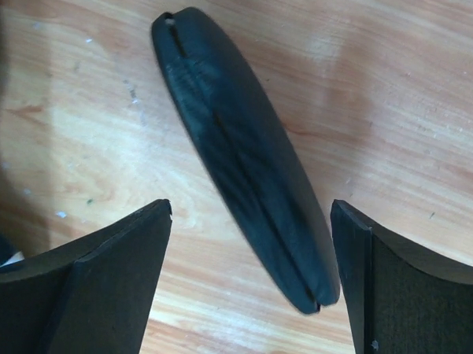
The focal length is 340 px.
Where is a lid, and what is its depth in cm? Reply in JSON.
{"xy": [232, 123], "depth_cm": 13.0}
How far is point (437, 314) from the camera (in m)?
0.06
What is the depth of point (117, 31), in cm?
18.0
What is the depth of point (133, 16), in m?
0.18
